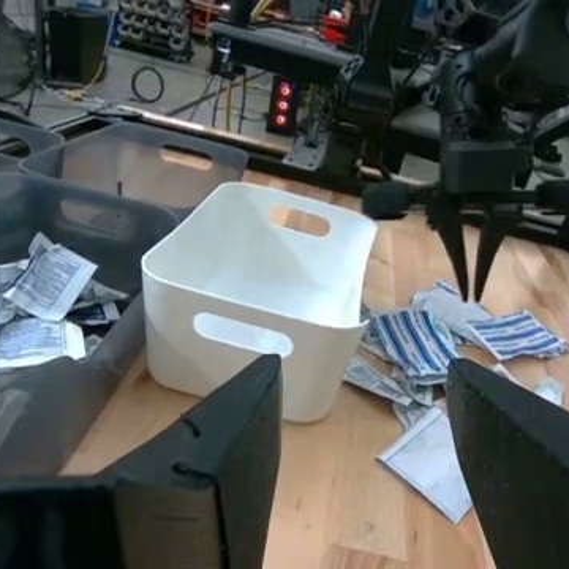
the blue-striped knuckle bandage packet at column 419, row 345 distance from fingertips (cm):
31.4
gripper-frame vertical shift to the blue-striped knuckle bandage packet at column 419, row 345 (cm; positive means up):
-12.9
